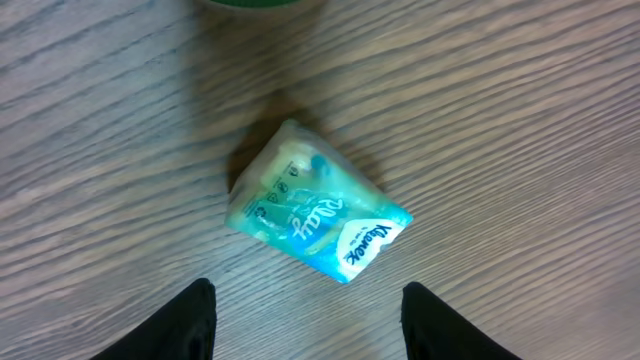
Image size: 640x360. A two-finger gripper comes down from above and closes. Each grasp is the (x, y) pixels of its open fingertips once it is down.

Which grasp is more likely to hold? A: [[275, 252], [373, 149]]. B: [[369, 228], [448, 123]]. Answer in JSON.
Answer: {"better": "A", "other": "finger_hits_object"}

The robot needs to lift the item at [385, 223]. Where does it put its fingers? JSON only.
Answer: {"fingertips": [[273, 249], [362, 141]]}

